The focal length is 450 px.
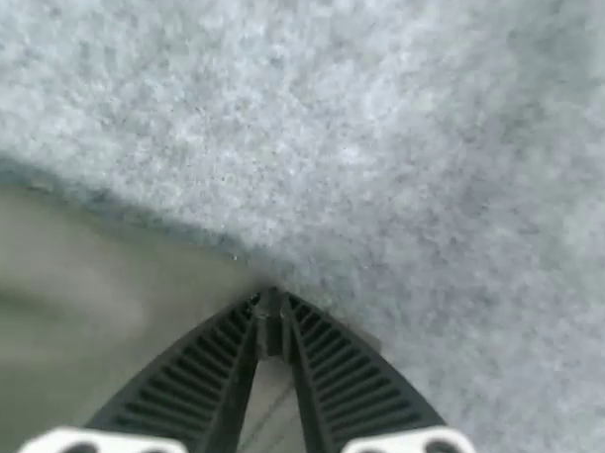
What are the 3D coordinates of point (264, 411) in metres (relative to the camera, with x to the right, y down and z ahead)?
(-0.011, 0.056, 0.136)

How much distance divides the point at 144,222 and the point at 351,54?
7.4 cm

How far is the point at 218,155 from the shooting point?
0.125 meters

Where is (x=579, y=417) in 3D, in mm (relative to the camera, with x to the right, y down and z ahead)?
(102, 71, 163)

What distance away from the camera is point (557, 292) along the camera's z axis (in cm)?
14.8

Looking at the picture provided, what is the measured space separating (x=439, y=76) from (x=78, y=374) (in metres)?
0.132

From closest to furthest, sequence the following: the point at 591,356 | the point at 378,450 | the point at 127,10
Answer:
the point at 378,450, the point at 127,10, the point at 591,356

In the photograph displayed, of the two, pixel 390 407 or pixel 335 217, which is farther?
pixel 335 217

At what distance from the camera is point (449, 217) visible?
137 millimetres

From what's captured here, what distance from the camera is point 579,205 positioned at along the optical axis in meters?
0.141

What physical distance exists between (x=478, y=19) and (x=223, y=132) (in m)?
0.078

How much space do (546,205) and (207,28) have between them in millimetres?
113

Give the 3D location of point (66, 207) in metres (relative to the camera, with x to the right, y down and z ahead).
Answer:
(-0.061, -0.005, 0.118)

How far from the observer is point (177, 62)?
11.8 centimetres

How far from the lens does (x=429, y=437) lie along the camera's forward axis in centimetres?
7.6

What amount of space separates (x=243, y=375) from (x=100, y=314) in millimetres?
47

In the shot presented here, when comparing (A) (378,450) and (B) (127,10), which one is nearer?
(A) (378,450)

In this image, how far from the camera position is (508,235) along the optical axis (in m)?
0.140

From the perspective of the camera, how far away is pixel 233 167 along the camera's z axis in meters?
0.126

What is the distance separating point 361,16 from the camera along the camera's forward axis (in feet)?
0.397

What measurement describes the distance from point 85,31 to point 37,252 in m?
0.058

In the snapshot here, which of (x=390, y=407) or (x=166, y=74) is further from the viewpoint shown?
(x=166, y=74)

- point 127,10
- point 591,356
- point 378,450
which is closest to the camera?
point 378,450
